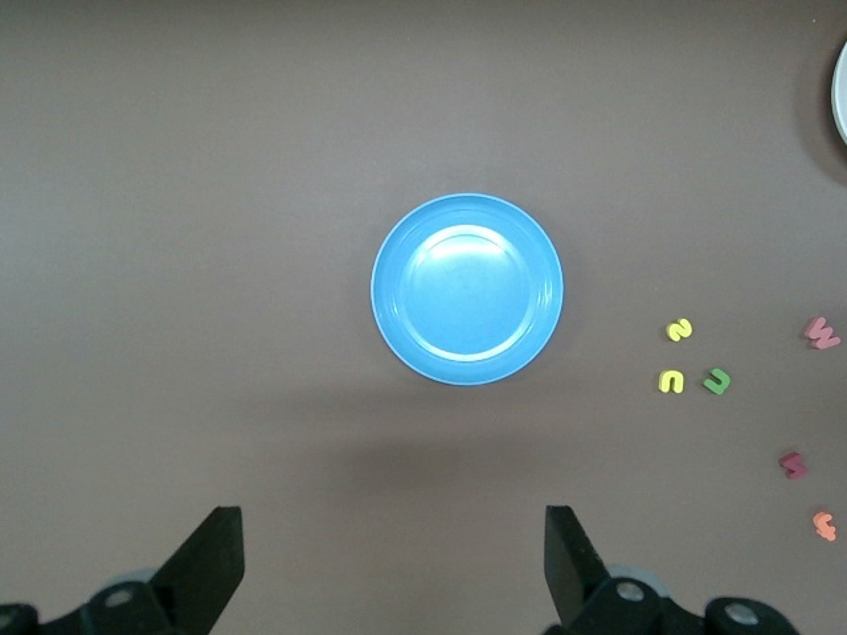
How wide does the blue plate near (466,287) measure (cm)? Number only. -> 19.7
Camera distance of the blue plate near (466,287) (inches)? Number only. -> 21.4
